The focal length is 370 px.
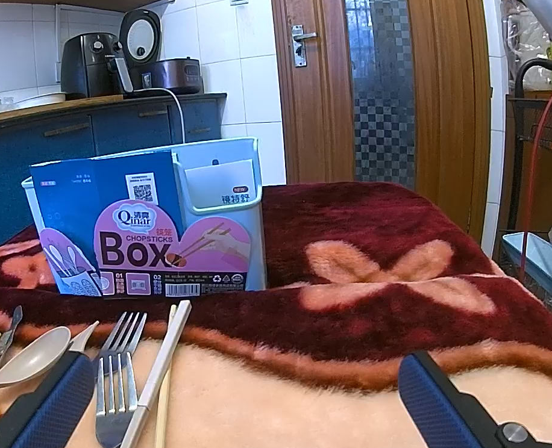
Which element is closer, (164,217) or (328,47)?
(164,217)

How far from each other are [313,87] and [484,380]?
4.661ft

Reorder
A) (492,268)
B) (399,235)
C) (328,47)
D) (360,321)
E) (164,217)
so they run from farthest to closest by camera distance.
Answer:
1. (328,47)
2. (399,235)
3. (492,268)
4. (164,217)
5. (360,321)

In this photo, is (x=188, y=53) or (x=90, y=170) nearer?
(x=90, y=170)

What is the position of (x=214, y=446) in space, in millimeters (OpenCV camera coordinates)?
(-25, 95, 136)

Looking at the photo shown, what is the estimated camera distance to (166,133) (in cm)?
124.5

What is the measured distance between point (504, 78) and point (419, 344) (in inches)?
54.83

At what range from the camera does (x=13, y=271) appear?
0.334 meters

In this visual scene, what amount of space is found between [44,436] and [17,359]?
148mm

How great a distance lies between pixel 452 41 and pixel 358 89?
44.6cm

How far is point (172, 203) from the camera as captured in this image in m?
0.242

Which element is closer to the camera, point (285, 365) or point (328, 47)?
point (285, 365)

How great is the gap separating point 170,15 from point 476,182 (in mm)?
1553

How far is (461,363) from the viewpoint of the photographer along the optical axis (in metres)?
0.174

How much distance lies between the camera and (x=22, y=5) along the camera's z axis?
1012 mm

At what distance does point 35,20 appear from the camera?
3.562 feet

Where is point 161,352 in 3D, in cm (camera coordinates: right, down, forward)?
(-6.2, 7.0, 18.5)

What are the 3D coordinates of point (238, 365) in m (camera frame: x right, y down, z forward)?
(-0.020, 0.076, 0.188)

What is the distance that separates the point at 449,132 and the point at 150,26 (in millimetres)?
1377

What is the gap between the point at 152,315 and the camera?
23.8 cm

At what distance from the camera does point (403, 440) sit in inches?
5.19

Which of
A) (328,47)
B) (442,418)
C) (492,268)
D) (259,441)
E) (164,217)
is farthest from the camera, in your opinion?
(328,47)

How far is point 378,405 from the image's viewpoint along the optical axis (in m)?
0.154
